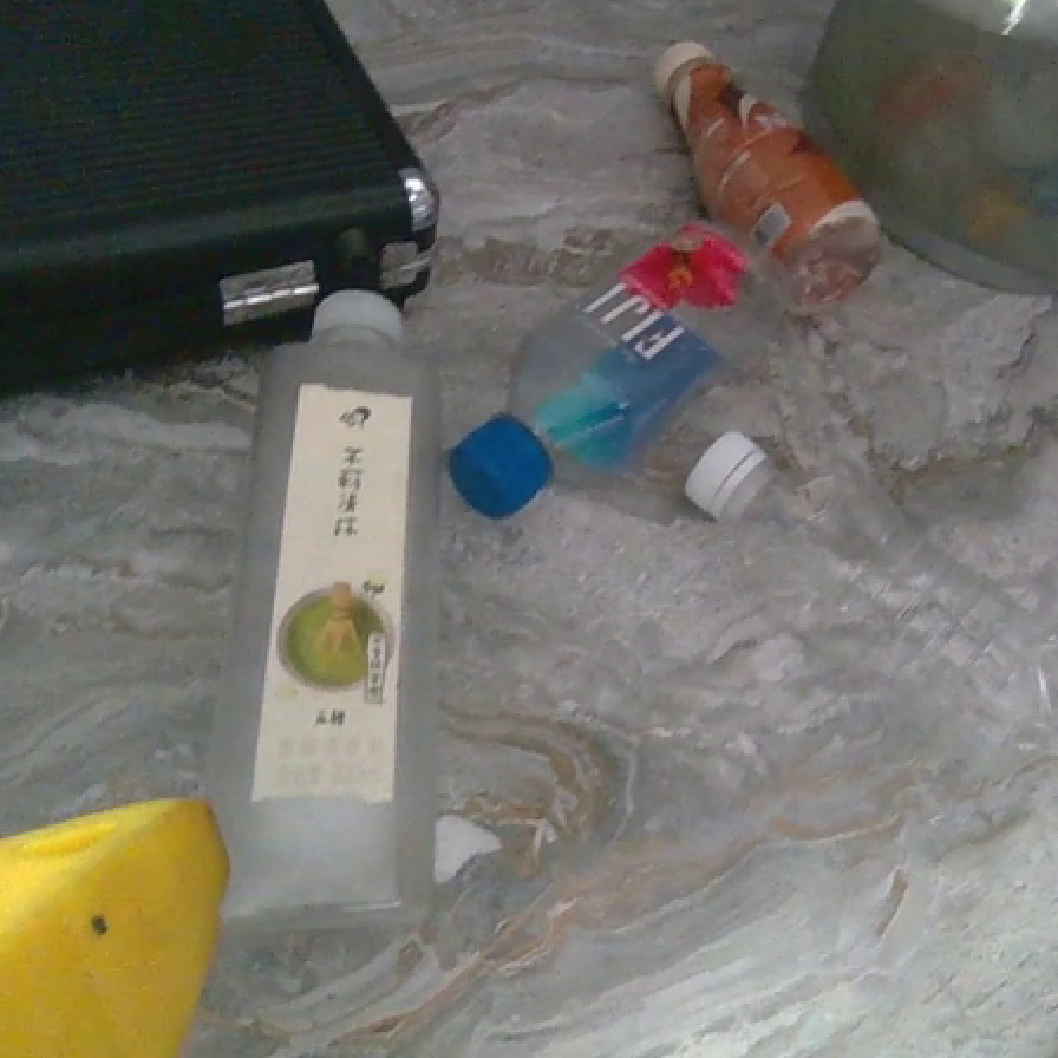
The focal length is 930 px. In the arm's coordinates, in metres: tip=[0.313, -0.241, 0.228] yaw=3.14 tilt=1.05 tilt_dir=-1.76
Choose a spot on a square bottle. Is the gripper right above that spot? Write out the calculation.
Square bottle: pixel (334, 617)
Spot straight below the gripper: (455, 1010)
Error right in the picture ≈ -0.049 m
Error up in the picture ≈ 0.087 m
Picture right, in the arm's axes = (cos(yaw), sin(yaw)) = (cos(3.14), sin(3.14)) = (-1.000, 0.002)
Picture up, in the arm's axes = (-sin(yaw), cos(yaw)) = (-0.002, -1.000)
Move = error right * picture right + error up * picture up = -0.049 * (-1.000, 0.002) + 0.087 * (-0.002, -1.000) = (0.049, -0.087) m
New position = tip + move = (0.313, -0.241) + (0.049, -0.087) = (0.362, -0.328) m
Length of the move = sqrt(0.049^2 + (-0.087)^2) = 0.100 m
Lined up (within 0.02 m)? 0.100 >= 0.02, so no
